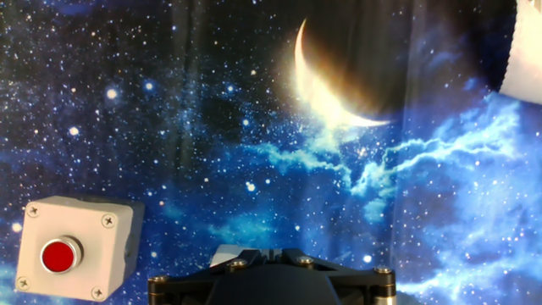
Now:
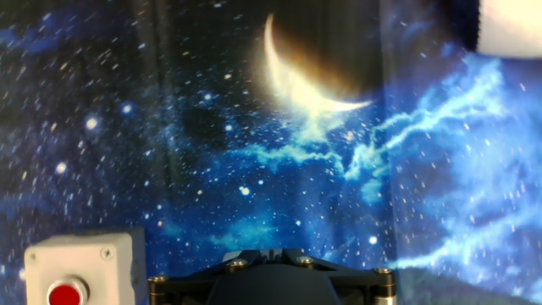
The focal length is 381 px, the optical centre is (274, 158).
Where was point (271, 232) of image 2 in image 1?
[269, 232]
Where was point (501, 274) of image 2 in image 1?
out of view
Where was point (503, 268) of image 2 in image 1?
out of view
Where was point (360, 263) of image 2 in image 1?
hidden
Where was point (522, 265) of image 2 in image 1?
out of view
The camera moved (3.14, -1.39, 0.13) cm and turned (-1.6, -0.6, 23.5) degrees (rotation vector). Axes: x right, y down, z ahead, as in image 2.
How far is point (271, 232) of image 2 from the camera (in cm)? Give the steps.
In image 1: (269, 232)
Lens distortion: small
Without the rotation = (269, 232) rotated by (1.6, 0.6, -23.5) degrees = (301, 216)
Disparity in x = 301 - 271 = 30 px
Pixels from centre = 301 - 274 = 27 px
Depth = (focal length * move right - pixels from centre * move ahead) / disparity = (381 * 3.14 - 27 * 0.13) / 30 = (1196.34 - 3.51) / 30 = 1192.83 / 30 = 39.8 cm
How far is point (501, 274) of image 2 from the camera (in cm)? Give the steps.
In image 1: out of view, so can't triangulate
Estimated depth ~ 41.6 cm
